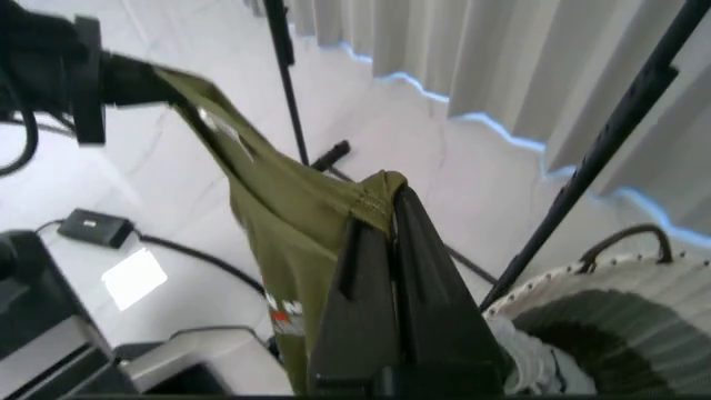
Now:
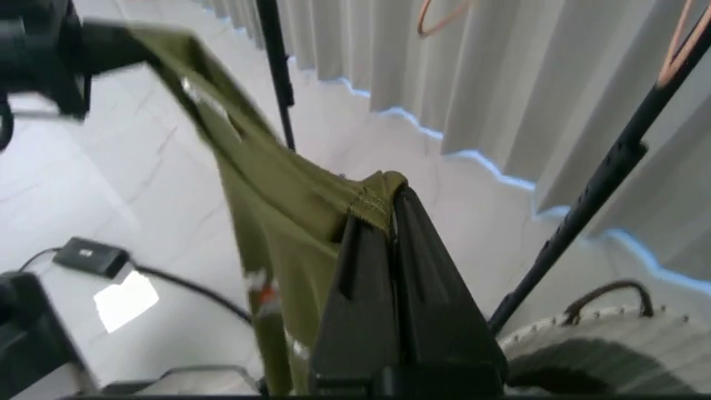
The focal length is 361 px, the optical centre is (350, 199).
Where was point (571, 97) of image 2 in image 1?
[583, 49]
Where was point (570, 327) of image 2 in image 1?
[585, 275]
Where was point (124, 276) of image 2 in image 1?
[130, 246]
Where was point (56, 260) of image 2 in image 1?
[60, 232]
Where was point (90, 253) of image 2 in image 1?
[94, 224]
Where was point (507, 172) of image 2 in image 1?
[515, 134]
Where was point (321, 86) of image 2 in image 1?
[322, 51]
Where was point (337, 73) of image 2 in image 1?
[337, 38]
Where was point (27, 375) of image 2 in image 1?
[33, 327]
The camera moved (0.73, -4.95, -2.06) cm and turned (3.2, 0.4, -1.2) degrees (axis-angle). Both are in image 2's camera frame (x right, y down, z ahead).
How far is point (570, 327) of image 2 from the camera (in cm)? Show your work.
Same point in image 1: (585, 275)
Lens distortion: small
Without the rotation = (585, 275) rotated by (-3.2, -0.4, 1.2) degrees = (583, 301)
Disparity in y = 301 - 327 = -26 px
Pixels from centre = 301 - 199 = 102 px
Depth = (focal length * move down - pixels from centre * move ahead) / disparity = (361 * (-4.95) - 102 * (-2.06)) / (-26) = (-1786.95 - (-210.12)) / (-26) = -1576.83 / (-26) = 60.6 cm
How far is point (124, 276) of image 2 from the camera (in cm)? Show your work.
Same point in image 1: (130, 246)
Lens distortion: small
Without the rotation = (130, 246) rotated by (-3.2, -0.4, 1.2) degrees = (123, 262)
Disparity in y = 262 - 276 = -14 px
Pixels from centre = 262 - 199 = 63 px
Depth = (focal length * move down - pixels from centre * move ahead) / disparity = (361 * (-4.95) - 63 * (-2.06)) / (-14) = (-1786.95 - (-129.78)) / (-14) = -1657.17 / (-14) = 118.4 cm
